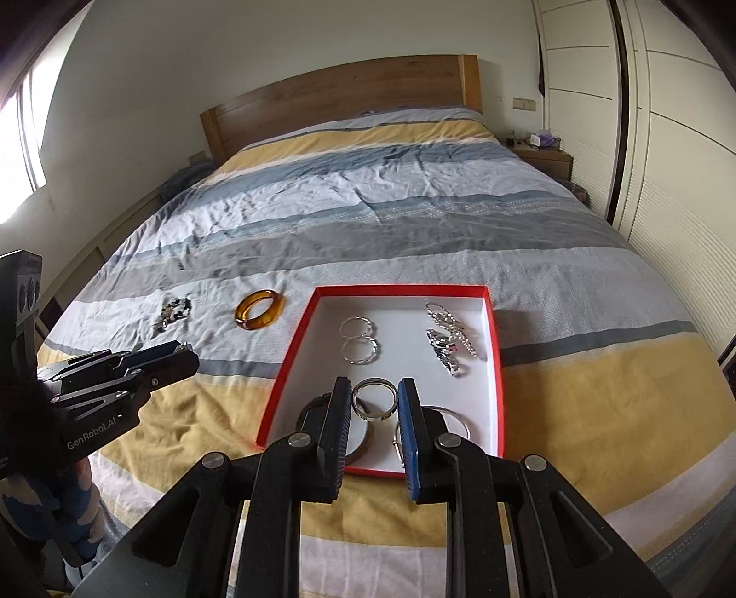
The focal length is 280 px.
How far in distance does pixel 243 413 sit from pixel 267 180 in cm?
98.2

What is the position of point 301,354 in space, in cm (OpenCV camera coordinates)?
(-8.0, 4.5, 30.2)

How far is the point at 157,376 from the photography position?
0.131 m

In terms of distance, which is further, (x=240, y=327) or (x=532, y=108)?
(x=532, y=108)

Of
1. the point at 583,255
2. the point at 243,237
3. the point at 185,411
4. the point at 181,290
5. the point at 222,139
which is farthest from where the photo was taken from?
the point at 222,139

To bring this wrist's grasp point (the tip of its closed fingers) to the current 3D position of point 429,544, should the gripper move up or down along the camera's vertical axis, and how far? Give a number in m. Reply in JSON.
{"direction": "down", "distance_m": 0.140}

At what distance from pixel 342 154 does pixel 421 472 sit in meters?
1.226

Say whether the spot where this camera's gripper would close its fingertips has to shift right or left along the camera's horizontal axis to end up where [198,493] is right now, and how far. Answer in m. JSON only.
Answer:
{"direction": "left", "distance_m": 0.048}

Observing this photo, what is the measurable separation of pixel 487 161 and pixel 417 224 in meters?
0.539

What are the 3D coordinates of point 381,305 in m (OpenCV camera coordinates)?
(0.008, -0.010, 0.345)

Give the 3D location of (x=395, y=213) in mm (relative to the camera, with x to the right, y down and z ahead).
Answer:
(42, -201, 548)

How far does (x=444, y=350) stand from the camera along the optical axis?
0.290 meters

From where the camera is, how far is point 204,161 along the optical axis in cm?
159.8

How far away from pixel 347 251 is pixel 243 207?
1.794ft

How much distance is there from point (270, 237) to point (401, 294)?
383 mm

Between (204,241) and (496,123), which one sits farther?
(496,123)

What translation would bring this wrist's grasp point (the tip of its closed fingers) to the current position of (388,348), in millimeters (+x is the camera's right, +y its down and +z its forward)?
(14, 2, 181)

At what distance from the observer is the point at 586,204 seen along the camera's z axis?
1179 mm

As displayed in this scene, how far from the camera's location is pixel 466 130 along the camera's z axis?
1104 millimetres

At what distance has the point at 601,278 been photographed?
32.1cm

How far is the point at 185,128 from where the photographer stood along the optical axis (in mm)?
1418

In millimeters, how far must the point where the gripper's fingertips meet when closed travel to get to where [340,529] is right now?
150

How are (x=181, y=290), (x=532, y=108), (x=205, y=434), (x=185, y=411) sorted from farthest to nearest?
(x=532, y=108) → (x=181, y=290) → (x=185, y=411) → (x=205, y=434)

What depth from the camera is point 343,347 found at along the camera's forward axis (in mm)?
320

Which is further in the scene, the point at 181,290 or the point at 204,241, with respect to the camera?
the point at 204,241

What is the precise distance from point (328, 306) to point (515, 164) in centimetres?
79.6

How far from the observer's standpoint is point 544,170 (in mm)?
1274
